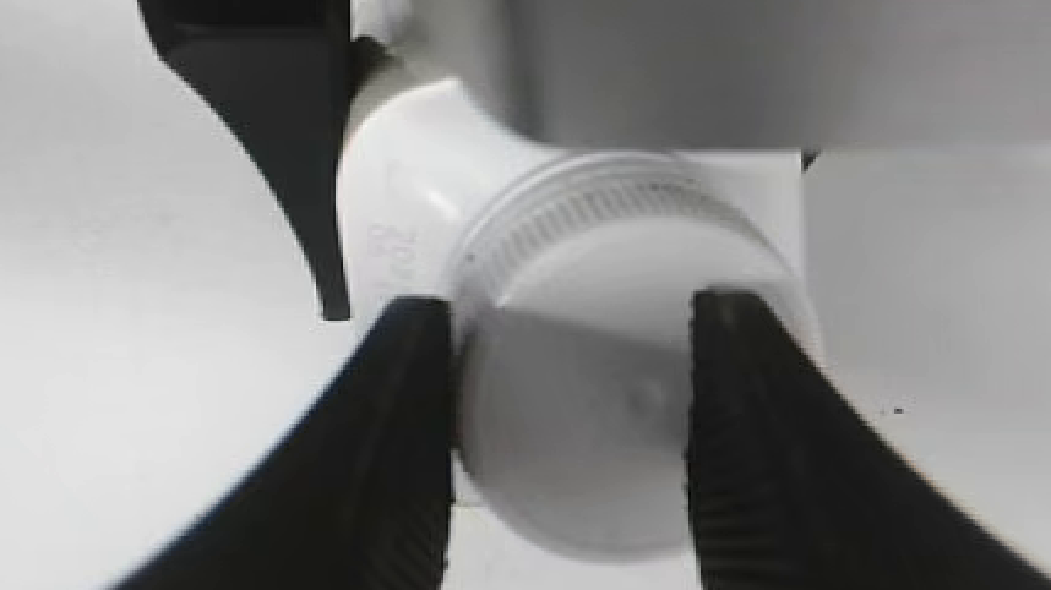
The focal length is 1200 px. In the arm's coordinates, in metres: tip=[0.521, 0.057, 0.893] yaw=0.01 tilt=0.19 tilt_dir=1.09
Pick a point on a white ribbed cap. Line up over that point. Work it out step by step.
White ribbed cap: pixel (579, 275)
Going straight down, the gripper lands at: (569, 355)
Error right in the picture ~ 0.001 m
Error up in the picture ~ 0.009 m
Picture right, in the arm's axes = (cos(yaw), sin(yaw)) = (cos(0.01), sin(0.01)) = (1.000, 0.010)
Picture up, in the arm's axes = (-sin(yaw), cos(yaw)) = (-0.010, 1.000)
Move = error right * picture right + error up * picture up = 0.001 * (1.000, 0.010) + 0.009 * (-0.010, 1.000) = (0.001, 0.009) m
Target = tip + move = (0.521, 0.057) + (0.001, 0.009) = (0.522, 0.066) m
Length of the move = sqrt(0.001**2 + 0.009**2) = 0.009 m
Already lined up (within 0.02 m)? 0.009 < 0.02, so yes
